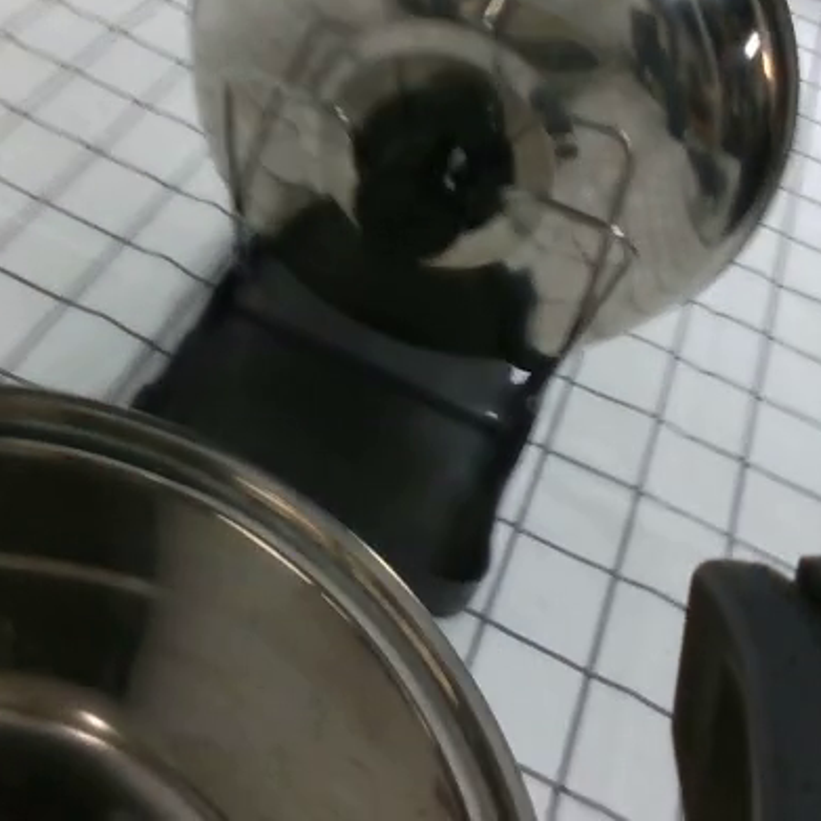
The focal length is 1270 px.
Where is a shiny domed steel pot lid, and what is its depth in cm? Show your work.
Location: (494, 32)
Endpoints: (200, 83), (796, 83)
Size in pixels = 796 − 200 = 596 px
Real size ≈ 19.2 cm
Distance from the camera = focal length × real size / size in pixels = 1270 × 19.2 / 596 = 40.9 cm
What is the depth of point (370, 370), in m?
0.51
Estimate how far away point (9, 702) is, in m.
0.35
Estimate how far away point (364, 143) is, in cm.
41.6
